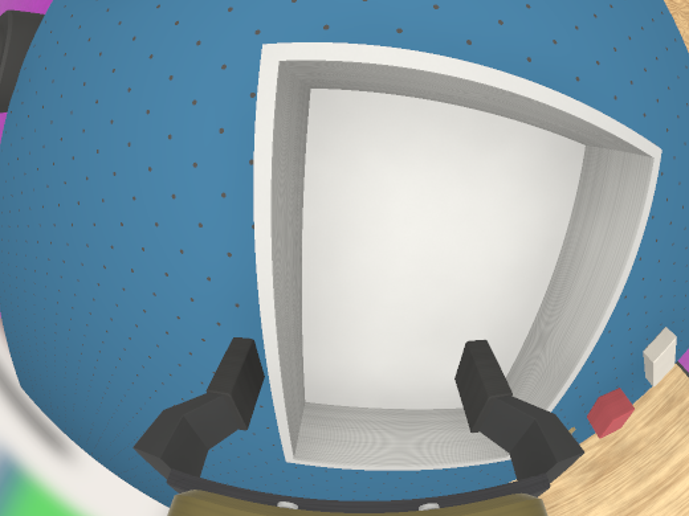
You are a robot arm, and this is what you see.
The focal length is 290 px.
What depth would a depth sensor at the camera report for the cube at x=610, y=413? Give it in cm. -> 13.7
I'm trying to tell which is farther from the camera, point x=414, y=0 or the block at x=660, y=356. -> block at x=660, y=356
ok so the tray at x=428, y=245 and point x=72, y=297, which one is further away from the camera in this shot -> point x=72, y=297
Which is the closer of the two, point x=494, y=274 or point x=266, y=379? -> point x=494, y=274
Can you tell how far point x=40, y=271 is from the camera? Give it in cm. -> 14.3
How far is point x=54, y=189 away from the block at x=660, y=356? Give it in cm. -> 46.1
